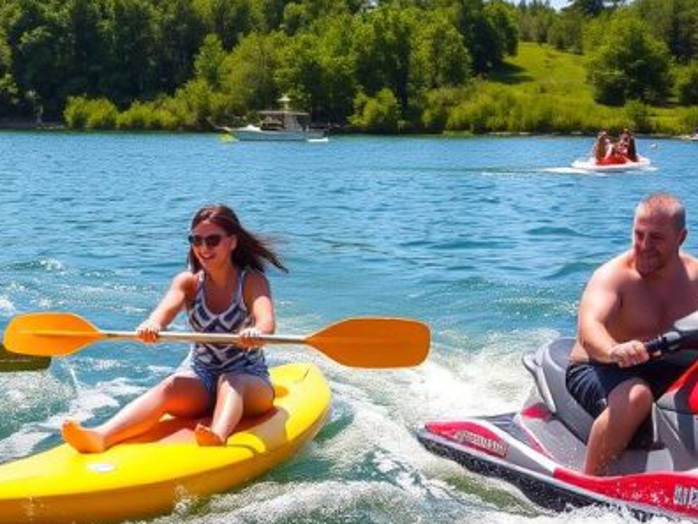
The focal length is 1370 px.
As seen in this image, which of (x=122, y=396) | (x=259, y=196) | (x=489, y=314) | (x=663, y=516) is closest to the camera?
(x=663, y=516)

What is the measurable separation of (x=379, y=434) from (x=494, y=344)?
3.05 m

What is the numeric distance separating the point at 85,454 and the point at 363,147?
184 feet

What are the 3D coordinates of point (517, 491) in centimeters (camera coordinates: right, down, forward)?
(81, 111, 667)

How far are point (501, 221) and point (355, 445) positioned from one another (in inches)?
563

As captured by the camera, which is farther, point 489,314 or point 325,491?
point 489,314

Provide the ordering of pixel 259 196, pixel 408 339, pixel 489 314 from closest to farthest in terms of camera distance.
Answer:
pixel 408 339 < pixel 489 314 < pixel 259 196

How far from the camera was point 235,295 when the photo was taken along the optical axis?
7.27 meters

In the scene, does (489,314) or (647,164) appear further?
(647,164)

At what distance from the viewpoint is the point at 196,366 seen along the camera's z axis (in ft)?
24.2

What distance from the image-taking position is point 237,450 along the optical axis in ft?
22.4

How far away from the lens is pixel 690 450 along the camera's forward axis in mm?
5967

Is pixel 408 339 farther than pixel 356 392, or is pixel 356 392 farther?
pixel 356 392

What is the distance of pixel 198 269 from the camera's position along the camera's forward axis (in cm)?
740

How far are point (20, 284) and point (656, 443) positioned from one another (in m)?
9.79

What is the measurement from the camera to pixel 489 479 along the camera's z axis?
22.6ft

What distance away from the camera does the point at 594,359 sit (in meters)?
6.30

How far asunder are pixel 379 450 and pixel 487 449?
3.48 feet

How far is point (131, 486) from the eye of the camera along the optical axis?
20.2ft

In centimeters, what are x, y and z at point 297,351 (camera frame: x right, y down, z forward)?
(-41, 71, 1075)

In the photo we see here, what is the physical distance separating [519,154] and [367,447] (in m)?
44.3

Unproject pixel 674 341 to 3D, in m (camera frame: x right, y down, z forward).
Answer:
(1.41, 0.35, 6.06)

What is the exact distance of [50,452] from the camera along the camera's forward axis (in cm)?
649
